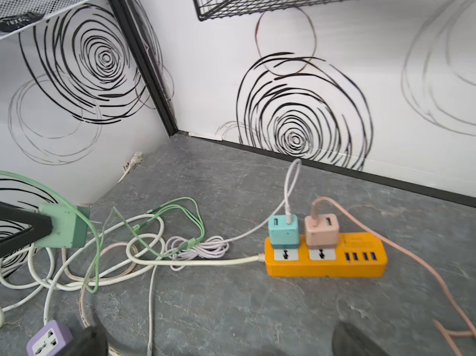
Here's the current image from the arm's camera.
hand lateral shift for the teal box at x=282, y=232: 93 mm to the right
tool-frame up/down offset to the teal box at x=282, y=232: 105 mm down
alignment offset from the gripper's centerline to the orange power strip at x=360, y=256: 194 mm to the right, 127 mm down
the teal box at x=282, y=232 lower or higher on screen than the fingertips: higher
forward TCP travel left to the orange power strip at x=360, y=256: 193 mm
